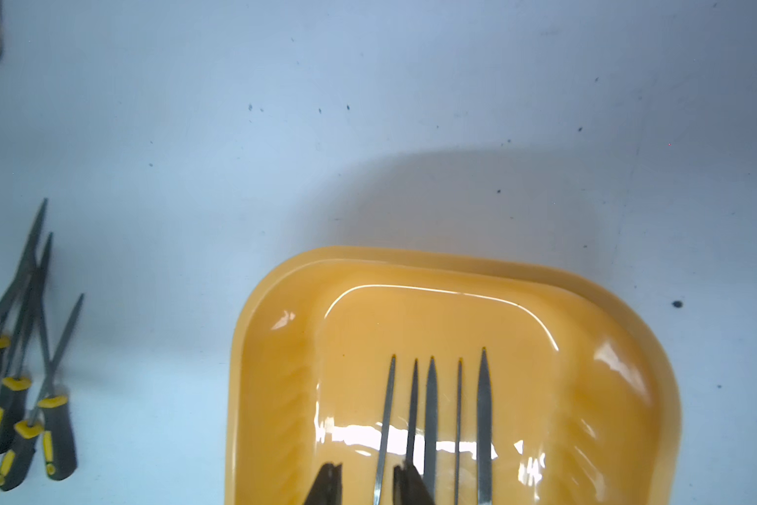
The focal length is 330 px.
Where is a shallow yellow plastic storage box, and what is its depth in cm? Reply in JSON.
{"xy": [344, 308], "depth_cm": 19.7}
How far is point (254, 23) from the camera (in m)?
0.196
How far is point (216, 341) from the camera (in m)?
0.222
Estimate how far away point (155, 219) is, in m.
0.223
